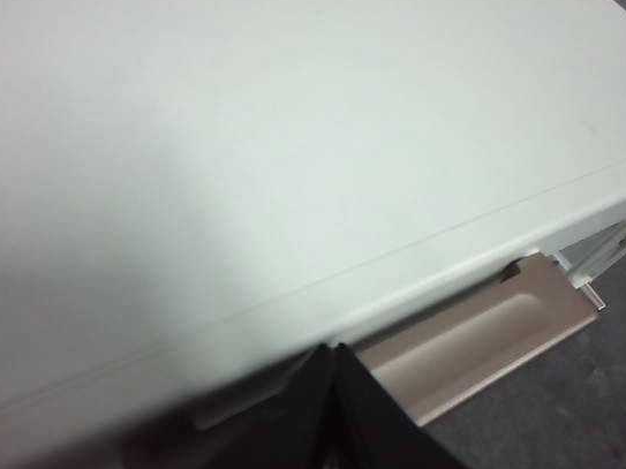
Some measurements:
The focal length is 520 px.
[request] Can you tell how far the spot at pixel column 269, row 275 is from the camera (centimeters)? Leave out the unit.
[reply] 12.6
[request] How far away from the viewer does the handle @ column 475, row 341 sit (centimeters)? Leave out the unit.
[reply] 14.1
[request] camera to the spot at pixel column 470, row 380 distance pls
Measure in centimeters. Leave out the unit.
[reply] 13.4
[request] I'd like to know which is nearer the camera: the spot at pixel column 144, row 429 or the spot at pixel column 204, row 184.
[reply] spot at pixel column 144, row 429
